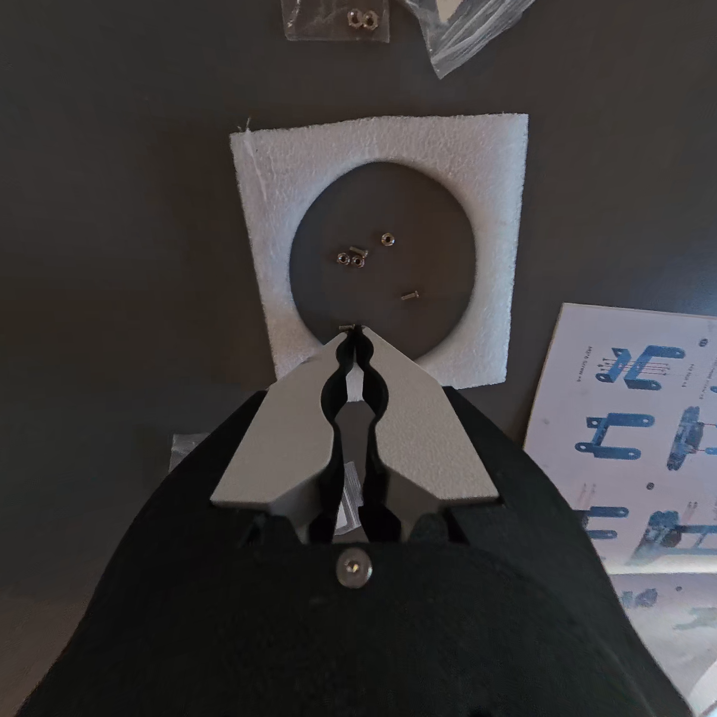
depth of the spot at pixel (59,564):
183 millimeters
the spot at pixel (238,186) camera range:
116 millimeters
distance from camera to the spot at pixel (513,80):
124 millimeters
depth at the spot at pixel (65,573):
186 millimeters
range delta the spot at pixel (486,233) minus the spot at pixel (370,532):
-61 millimeters
